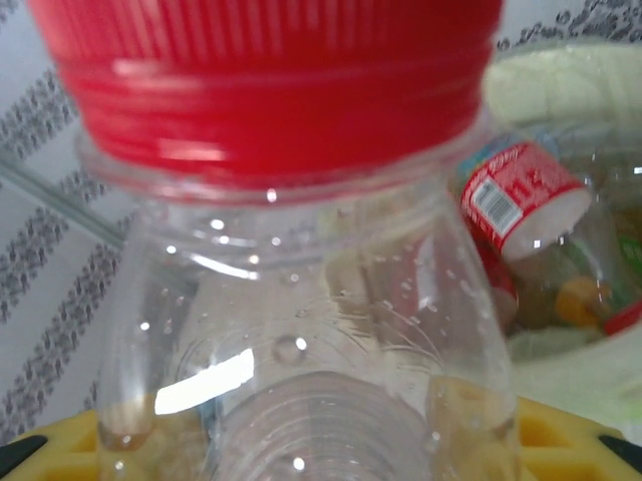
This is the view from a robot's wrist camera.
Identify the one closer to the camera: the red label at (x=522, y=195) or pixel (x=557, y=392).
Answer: Pixel (x=557, y=392), by the look of it.
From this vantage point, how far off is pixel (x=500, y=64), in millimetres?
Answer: Roughly 322 millimetres from the viewpoint.
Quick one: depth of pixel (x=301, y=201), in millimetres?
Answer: It's 264 millimetres away.
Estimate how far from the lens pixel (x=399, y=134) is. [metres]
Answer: That's 0.259 metres.
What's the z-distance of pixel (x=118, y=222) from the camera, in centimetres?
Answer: I'd estimate 88.1 centimetres.
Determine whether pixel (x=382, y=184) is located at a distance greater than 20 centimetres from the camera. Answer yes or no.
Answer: yes
